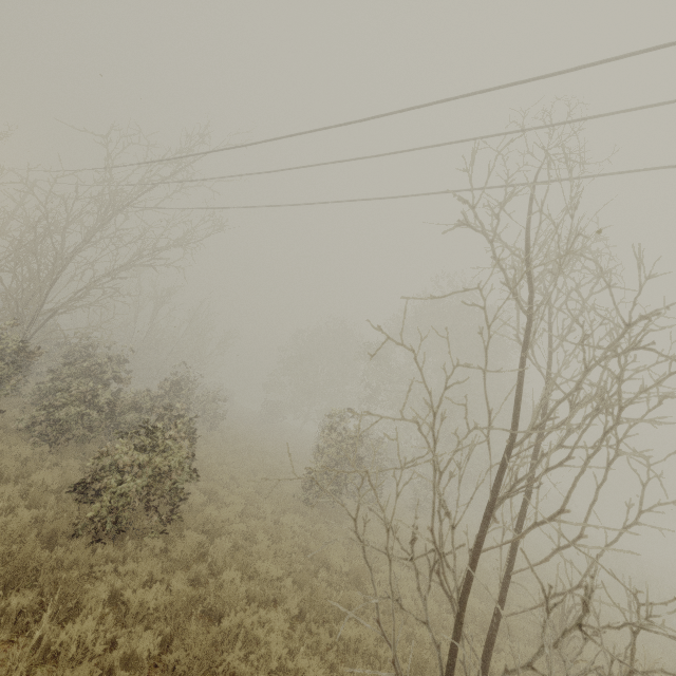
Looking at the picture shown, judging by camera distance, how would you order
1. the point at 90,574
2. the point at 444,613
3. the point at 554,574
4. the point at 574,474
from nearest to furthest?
the point at 90,574, the point at 444,613, the point at 554,574, the point at 574,474

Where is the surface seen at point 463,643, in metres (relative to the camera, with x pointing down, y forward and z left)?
(4.07, 4.50, -1.66)

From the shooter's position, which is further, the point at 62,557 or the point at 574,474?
the point at 574,474

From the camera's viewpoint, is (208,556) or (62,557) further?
(208,556)

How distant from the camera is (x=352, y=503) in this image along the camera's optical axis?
15672 mm

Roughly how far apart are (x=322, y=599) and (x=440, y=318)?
2462cm

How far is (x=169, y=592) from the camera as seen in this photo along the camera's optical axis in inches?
234

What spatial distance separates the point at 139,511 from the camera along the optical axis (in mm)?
7566

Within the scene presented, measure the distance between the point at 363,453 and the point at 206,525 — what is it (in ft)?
35.7

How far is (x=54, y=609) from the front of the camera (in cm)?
459

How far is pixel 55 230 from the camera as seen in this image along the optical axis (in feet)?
51.2

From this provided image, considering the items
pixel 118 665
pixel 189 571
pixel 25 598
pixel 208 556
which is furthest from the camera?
pixel 208 556

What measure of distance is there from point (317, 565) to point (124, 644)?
213 inches

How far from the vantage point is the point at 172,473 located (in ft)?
25.3

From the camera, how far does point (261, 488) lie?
13562mm

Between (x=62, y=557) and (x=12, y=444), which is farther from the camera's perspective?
(x=12, y=444)

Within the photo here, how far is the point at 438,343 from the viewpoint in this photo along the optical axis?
91.5ft

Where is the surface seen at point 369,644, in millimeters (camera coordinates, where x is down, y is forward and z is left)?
(5911, 6512, -600)

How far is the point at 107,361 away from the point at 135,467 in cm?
813

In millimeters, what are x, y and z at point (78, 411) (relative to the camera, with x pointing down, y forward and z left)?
(2228, 10258, 7870)

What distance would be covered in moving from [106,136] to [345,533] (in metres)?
18.9
